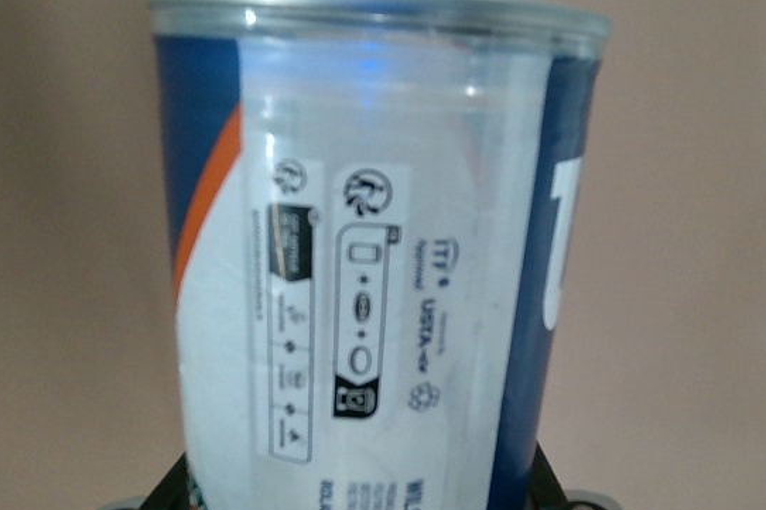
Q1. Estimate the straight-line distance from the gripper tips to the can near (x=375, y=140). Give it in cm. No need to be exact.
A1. About 12 centimetres

